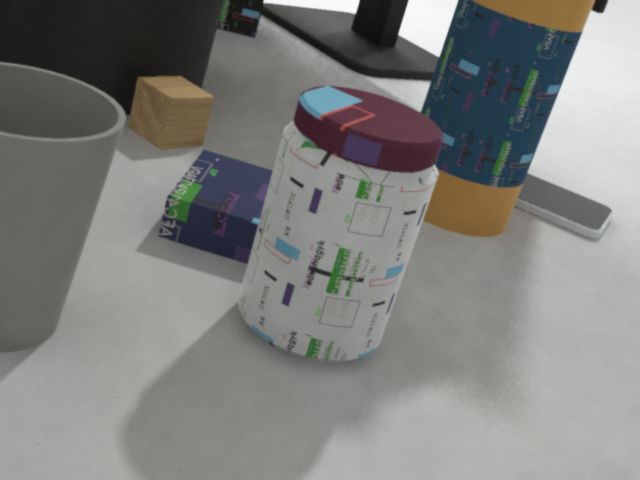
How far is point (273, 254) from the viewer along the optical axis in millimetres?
459

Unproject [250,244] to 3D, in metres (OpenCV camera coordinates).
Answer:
(-0.040, 0.003, 0.544)

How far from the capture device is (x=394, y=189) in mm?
433

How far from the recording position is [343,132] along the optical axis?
425 mm

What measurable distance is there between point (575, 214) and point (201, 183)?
1.102 ft

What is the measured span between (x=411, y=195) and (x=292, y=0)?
33.72 inches

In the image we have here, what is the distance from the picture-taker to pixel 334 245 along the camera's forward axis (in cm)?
44.2

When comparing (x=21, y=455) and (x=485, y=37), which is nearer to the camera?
(x=21, y=455)

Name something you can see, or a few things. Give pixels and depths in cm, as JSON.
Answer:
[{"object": "monitor", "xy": [364, 37], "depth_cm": 111.5}, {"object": "box", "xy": [217, 206], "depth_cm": 54.4}]

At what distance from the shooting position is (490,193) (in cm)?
66.8

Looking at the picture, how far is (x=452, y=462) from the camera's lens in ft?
1.418

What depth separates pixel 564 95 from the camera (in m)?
1.173

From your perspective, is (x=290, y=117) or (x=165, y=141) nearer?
(x=165, y=141)

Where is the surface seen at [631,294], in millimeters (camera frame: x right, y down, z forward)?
(218, 38, 665)

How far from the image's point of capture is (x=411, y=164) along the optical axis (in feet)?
1.424

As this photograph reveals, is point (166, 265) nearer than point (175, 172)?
Yes

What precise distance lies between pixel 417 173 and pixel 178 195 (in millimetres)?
162

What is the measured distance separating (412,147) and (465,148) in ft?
0.765
